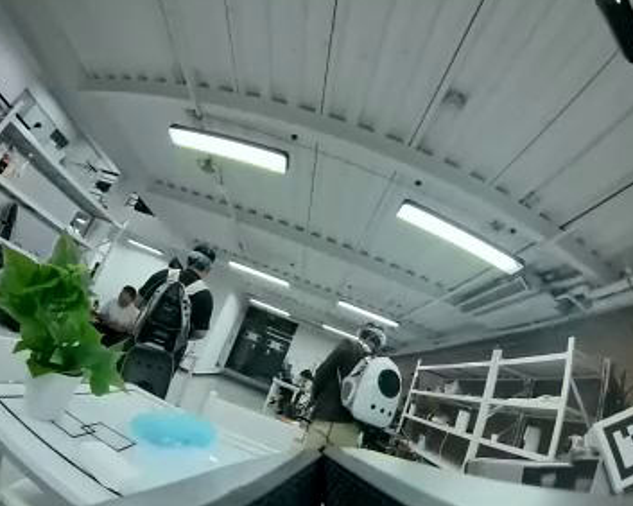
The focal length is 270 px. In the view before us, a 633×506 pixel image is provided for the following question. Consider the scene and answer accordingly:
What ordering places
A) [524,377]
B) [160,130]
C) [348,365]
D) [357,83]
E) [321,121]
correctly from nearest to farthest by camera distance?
[348,365] → [357,83] → [321,121] → [524,377] → [160,130]

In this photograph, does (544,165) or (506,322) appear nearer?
(544,165)

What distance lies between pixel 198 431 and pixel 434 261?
3.27 m

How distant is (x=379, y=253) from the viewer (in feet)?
11.96

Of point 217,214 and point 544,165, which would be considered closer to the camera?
point 544,165

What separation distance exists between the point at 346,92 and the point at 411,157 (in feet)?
2.19

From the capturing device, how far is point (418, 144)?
6.684 ft

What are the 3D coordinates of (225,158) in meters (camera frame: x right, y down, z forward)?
(-1.033, -1.106, 3.042)

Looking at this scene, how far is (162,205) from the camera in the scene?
14.488ft

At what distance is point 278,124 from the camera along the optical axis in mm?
2131

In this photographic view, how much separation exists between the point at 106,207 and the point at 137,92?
4.892 feet

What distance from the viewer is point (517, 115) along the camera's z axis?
148.7 centimetres

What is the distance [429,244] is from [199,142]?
260.0 centimetres

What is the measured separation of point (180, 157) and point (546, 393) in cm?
512.5

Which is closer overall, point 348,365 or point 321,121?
point 348,365

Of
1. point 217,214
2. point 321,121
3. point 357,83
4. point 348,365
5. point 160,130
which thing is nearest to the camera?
point 348,365

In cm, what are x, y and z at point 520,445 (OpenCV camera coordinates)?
(221.6, 192.1, 196.9)

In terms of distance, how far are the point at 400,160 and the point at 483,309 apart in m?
2.35

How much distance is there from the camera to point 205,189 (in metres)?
3.81

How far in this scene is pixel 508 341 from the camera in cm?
309.9

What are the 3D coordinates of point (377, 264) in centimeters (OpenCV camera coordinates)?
(85.0, 14.9, 373.9)

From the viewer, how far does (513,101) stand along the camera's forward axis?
1.43m

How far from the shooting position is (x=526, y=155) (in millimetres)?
1666
